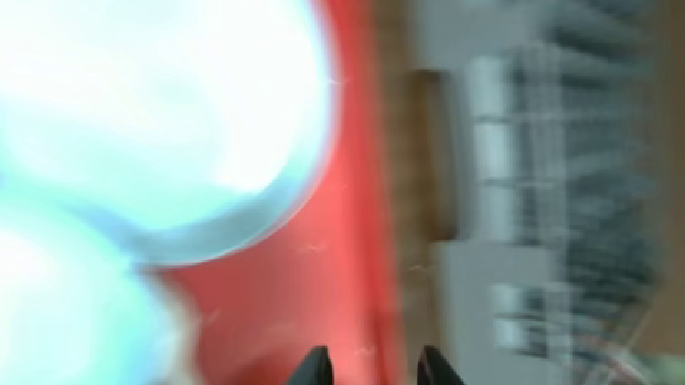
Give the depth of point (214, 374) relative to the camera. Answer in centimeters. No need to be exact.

25 centimeters

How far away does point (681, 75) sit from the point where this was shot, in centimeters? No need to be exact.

68 centimeters

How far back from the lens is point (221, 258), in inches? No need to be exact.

10 inches

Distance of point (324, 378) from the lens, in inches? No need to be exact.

3 inches

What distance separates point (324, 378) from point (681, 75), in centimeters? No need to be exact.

82 centimeters

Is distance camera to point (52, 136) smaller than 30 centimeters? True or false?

true

